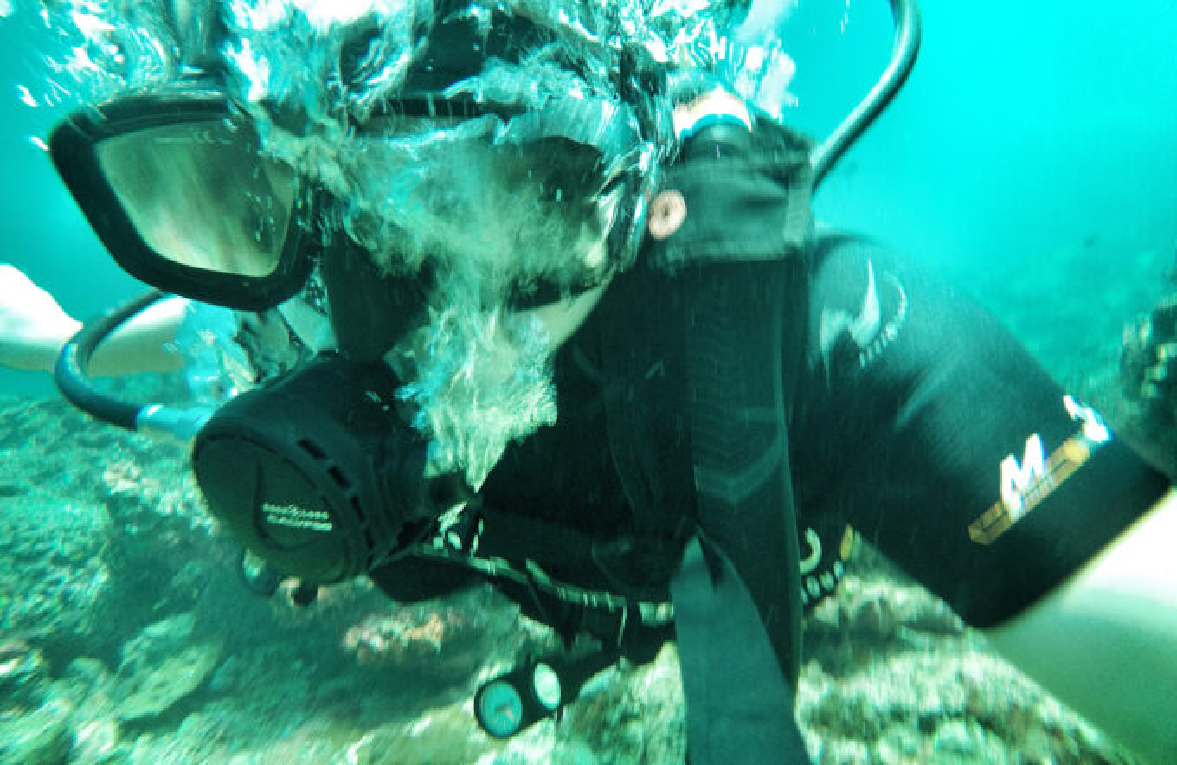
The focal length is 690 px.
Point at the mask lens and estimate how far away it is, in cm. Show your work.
Position in the image: (203, 194)
Endpoints: (101, 144), (284, 237)
Apparent size = √((284 − 101)² + (237 − 144)²) = 205 px
Real size ≈ 6.2 cm
Distance from the camera = focal length × real size / apparent size = 690 × 6.2 / 205 = 20.9 cm
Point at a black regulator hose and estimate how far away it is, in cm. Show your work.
Position in the image: (104, 402)
Endpoints: (77, 334), (182, 440)
Apparent size = √((182 − 77)² + (440 − 334)²) = 149 px
Real size ≈ 6.0 cm
Distance from the camera = focal length × real size / apparent size = 690 × 6.0 / 149 = 27.8 cm
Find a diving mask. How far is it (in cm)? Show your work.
Position in the image: (269, 212)
Endpoints: (77, 196), (627, 170)
Apparent size = √((627 − 77)² + (196 − 170)²) = 551 px
Real size ≈ 15.8 cm
Distance from the camera = focal length × real size / apparent size = 690 × 15.8 / 551 = 19.8 cm
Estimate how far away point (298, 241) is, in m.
0.19
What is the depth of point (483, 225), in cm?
17.1
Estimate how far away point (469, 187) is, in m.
0.17
